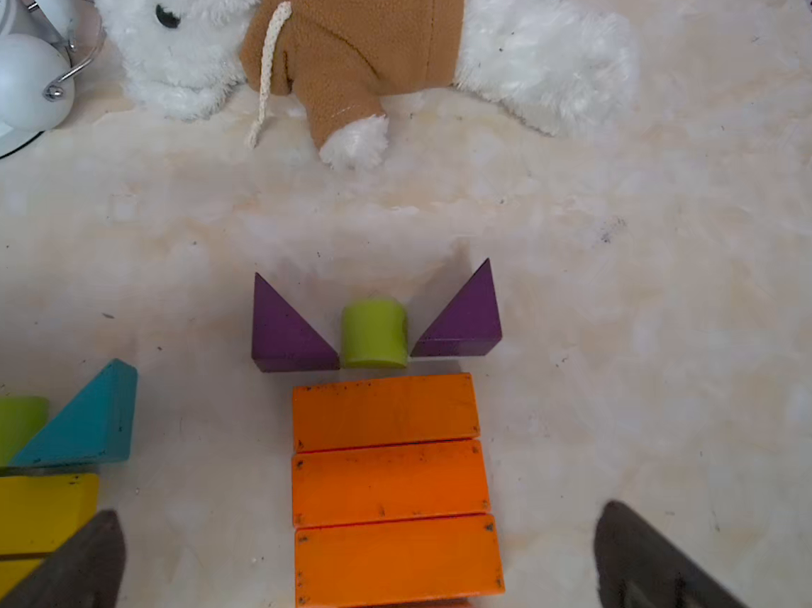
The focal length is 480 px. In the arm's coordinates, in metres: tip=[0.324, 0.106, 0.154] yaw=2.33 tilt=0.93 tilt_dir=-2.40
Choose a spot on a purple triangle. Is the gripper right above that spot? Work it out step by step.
Purple triangle: at (466, 329)
Spot straight below the gripper: (342, 536)
Gap right in the image ≈ 0.058 m
Gap up in the image ≈ 0.084 m
Image right, in the arm's axes = (cos(yaw), sin(yaw)) = (cos(2.33), sin(2.33)) = (-0.688, 0.725)
Image up, in the arm's axes = (-sin(yaw), cos(yaw)) = (-0.725, -0.688)
Move = gap right × image right + gap up × image up = 0.058 × (-0.688, 0.725) + 0.084 × (-0.725, -0.688) = (-0.101, -0.016) m
Target = tip + move = (0.324, 0.106) + (-0.101, -0.016) = (0.223, 0.090) m
Length of the move = √((-0.101)² + (-0.016)²) = 0.102 m
Lined up (within 0.02 m)? 0.102 ≥ 0.02, so no
